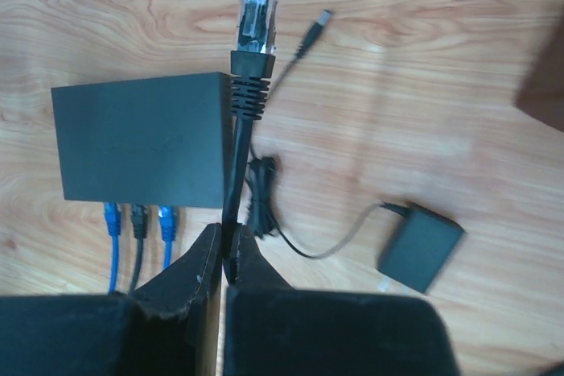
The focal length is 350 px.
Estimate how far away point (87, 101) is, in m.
0.284
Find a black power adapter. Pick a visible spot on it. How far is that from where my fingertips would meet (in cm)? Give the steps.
Where the fingertips would meet: pixel (223, 233), depth ≈ 14.9 cm
Black power adapter: pixel (426, 237), depth ≈ 21.5 cm
Ahead = object depth − fingertip depth = 21.5 − 14.9 = 6.6 cm
Right of the fingertips ≈ 12.5 cm
Down from the fingertips ≈ 1.1 cm
Distance = √(ahead² + right² + down²) = √(6.6² + 12.5² + 1.1²) = 14.2 cm
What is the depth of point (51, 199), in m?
0.353
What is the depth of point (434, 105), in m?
0.222
